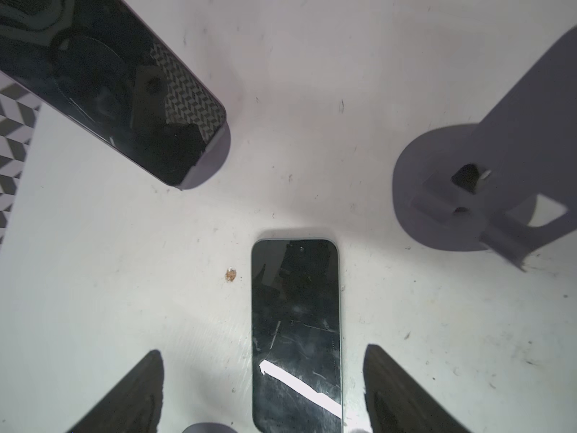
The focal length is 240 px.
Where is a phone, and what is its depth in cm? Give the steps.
Position in the image: (296, 340)
Endpoints: (251, 336), (339, 335)
Apparent size = √((339 - 251)² + (336 - 335)²) = 88 px
Physical size ≈ 7.0 cm
Distance = focal length × physical size / apparent size = 240 × 7.0 / 88 = 19.1 cm
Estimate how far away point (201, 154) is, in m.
0.19
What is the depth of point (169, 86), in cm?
15.9
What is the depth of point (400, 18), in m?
0.19
